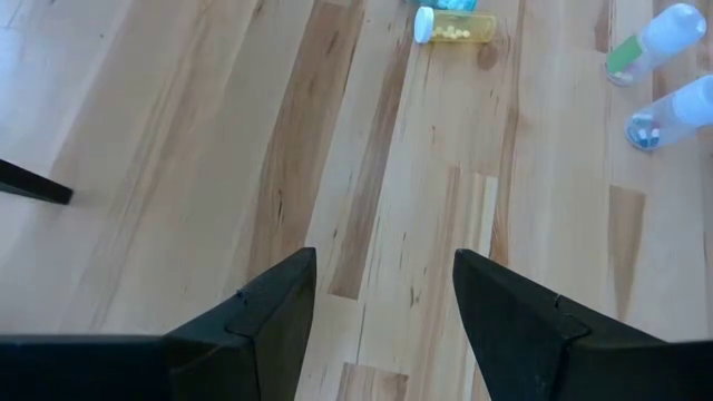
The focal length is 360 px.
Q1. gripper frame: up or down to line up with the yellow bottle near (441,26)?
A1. up

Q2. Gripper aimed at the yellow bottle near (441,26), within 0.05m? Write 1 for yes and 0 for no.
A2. 0

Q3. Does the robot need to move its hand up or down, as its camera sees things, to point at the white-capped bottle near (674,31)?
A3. up

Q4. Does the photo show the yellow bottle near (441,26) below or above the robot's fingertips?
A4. above

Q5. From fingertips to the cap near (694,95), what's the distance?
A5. 0.279m

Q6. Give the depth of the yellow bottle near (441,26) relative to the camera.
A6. 0.296m

